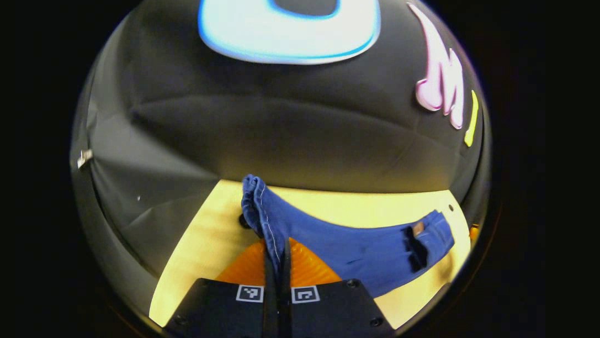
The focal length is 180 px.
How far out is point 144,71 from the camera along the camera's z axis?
0.186 metres

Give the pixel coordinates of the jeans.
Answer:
(357, 247)

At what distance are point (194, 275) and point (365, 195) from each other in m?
0.491

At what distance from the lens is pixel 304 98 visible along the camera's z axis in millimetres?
263

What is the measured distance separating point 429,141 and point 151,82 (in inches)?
24.63

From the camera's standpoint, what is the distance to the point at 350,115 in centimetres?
29.1

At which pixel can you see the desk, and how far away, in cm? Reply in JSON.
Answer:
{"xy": [203, 247], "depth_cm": 29.4}

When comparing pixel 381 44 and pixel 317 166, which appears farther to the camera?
pixel 317 166

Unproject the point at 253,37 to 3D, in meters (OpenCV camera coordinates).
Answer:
(-0.059, -0.213, 0.178)

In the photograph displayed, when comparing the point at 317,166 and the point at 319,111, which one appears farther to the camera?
the point at 317,166

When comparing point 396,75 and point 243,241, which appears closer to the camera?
point 396,75

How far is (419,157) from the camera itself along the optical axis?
0.381 m

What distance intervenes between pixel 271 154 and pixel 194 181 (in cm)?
24.0

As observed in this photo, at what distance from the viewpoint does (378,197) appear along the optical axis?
49.3 centimetres

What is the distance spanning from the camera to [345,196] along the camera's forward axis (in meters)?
0.486

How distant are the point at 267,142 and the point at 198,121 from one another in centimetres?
14.5

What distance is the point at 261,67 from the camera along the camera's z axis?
0.218 meters

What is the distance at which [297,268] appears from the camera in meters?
0.095

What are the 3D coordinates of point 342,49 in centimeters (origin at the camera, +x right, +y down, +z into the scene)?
(6.7, -19.1, 19.3)
